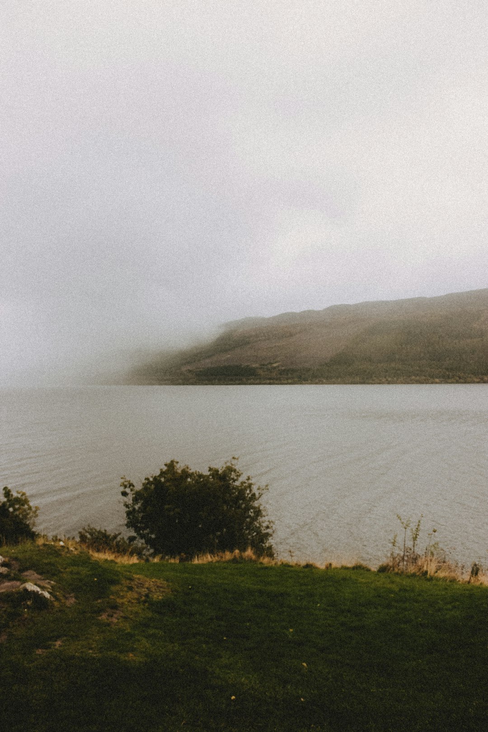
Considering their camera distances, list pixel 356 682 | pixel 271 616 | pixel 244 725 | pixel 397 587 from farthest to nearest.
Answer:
pixel 397 587 → pixel 271 616 → pixel 356 682 → pixel 244 725

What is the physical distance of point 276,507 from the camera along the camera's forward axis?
26594mm

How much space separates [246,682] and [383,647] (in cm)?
307

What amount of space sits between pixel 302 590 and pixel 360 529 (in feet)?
43.0

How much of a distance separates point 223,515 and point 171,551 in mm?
2665

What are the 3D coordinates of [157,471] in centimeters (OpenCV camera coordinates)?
(-724, 882, 3581)

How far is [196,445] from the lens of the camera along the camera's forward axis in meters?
48.5

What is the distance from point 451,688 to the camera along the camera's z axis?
22.3 feet

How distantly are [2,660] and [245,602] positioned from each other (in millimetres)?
5282

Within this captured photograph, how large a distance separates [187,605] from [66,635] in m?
2.96

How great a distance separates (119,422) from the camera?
74.6 meters

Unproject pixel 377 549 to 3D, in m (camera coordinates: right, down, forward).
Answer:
(6.38, 8.78, 20.58)

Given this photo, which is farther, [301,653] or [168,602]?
[168,602]

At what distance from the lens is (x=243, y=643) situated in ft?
27.1

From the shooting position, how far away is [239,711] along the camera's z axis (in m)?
6.11

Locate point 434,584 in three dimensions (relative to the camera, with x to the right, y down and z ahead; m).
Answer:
(5.47, 6.28, 12.40)

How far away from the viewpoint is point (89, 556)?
11273 millimetres

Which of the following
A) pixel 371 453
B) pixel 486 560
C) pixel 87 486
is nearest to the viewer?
pixel 486 560

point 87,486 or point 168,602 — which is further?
point 87,486

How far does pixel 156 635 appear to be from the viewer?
820 centimetres

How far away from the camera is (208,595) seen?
10.3 metres

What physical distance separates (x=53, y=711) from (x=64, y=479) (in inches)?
1168

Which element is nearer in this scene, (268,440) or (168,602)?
(168,602)
